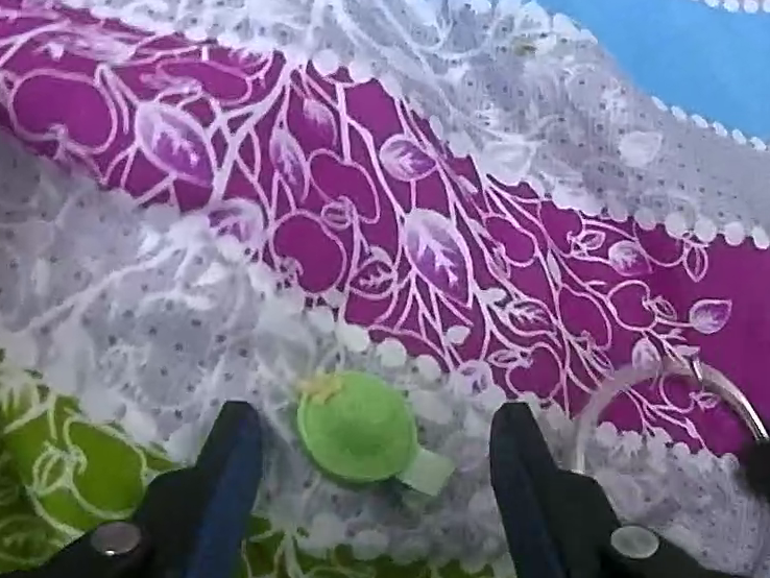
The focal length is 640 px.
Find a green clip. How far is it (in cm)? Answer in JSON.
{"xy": [360, 433], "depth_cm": 12.3}
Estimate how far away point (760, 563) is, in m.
0.126
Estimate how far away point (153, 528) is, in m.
0.079
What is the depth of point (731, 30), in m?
0.201
